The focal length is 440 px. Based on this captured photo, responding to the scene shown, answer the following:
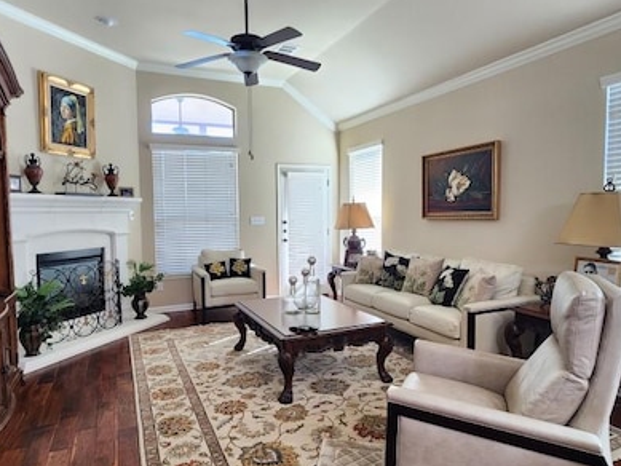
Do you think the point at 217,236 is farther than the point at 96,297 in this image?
Yes

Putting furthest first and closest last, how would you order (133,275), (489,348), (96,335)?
(133,275) > (96,335) > (489,348)

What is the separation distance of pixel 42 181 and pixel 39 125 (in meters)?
0.56

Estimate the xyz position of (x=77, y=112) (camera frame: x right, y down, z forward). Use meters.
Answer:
(-2.57, -1.32, 4.73)

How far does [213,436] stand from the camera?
2574 millimetres

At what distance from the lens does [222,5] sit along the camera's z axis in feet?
13.3

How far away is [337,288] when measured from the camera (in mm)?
6259

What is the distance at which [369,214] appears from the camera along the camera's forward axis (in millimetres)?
6103

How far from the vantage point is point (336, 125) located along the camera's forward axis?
22.9 feet

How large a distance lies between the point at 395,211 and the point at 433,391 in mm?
3859

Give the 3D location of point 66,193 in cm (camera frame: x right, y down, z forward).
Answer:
(-255, -40, 445)

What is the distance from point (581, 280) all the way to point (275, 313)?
237 centimetres

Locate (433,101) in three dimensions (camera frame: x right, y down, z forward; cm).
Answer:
(139, -150, 511)

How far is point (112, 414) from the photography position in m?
2.87

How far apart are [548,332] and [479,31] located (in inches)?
103

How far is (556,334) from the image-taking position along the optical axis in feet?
6.34

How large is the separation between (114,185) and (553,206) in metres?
4.47

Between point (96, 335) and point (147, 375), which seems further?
point (96, 335)

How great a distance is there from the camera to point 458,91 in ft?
15.6

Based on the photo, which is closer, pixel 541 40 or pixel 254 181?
pixel 541 40

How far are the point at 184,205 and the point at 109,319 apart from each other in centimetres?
181

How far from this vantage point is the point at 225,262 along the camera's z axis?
5.67m

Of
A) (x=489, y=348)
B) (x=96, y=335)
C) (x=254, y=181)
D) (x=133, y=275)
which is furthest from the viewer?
(x=254, y=181)
